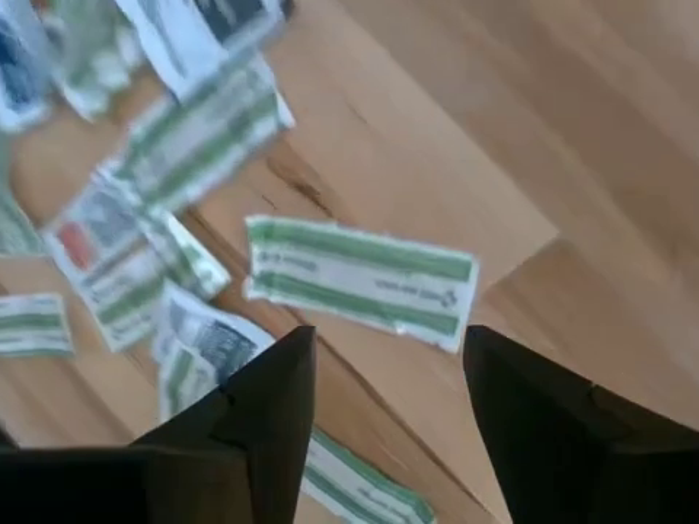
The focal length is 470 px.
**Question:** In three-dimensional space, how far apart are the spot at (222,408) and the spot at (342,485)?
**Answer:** approx. 15.1 centimetres

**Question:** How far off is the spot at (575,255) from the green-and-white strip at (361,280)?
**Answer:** approx. 6.9 centimetres

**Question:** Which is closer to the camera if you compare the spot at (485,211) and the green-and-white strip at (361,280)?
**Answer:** the spot at (485,211)

